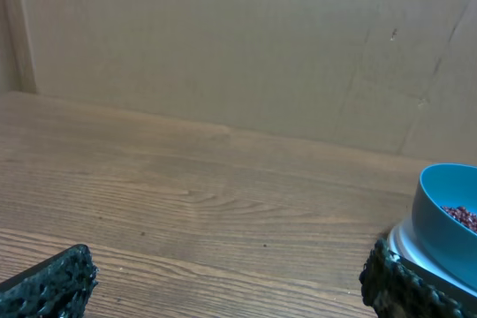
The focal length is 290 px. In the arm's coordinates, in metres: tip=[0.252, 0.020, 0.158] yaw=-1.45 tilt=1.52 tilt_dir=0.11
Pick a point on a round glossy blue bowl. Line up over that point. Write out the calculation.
Round glossy blue bowl: at (470, 186)
Going straight down, the gripper lands: below the picture
Offset right in the picture ≈ 0.304 m
Offset up in the picture ≈ 0.223 m
Picture right, in the arm's axes = (cos(yaw), sin(yaw)) = (cos(-1.45), sin(-1.45)) = (0.121, -0.993)
Picture up, in the arm's axes = (-sin(yaw), cos(yaw)) = (0.993, 0.121)
Move = offset right × picture right + offset up × picture up = 0.304 × (0.121, -0.993) + 0.223 × (0.993, 0.121) = (0.258, -0.275) m
Goal = tip + move = (0.252, 0.020) + (0.258, -0.275) = (0.510, -0.255) m
Length of the move = √(0.258² + (-0.275)²) = 0.377 m
Lined up already (within 0.02 m)? 0.377 ≥ 0.02, so no
